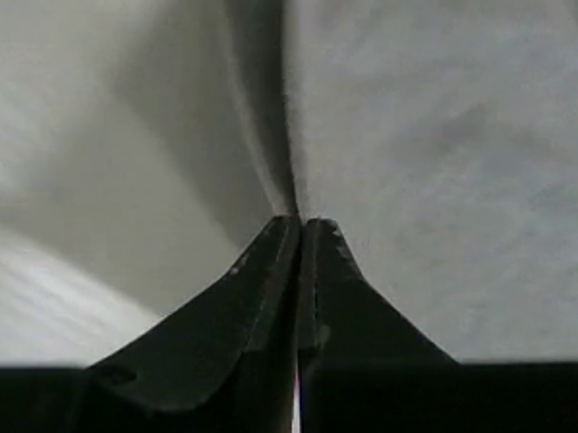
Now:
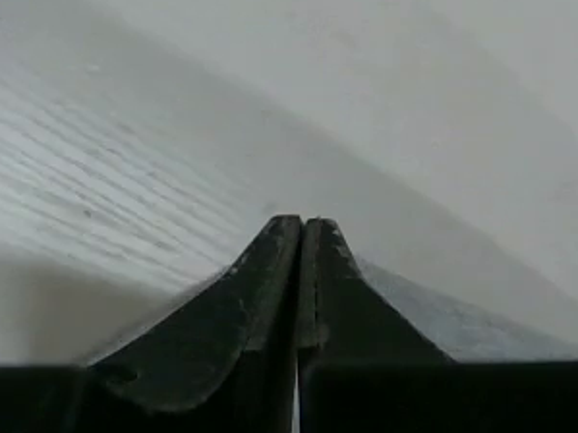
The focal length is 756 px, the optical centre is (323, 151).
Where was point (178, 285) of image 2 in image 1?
hidden
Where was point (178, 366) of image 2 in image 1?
on the gripper
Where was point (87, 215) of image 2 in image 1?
hidden
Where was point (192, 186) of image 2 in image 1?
hidden
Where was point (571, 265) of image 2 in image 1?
out of view
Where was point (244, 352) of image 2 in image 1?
on the gripper
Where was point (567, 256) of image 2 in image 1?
out of view
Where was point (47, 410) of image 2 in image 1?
on the gripper
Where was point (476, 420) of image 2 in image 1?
on the gripper
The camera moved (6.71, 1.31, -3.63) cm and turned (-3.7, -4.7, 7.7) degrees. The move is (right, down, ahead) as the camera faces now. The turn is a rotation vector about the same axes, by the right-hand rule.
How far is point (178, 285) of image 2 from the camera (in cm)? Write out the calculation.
Same point in image 1: hidden, so can't triangulate
Depth by eye ≈ 28.3 cm
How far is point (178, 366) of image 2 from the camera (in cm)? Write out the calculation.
Same point in image 1: it moves with the camera, so can't triangulate
Depth by eye ≈ 7.7 cm
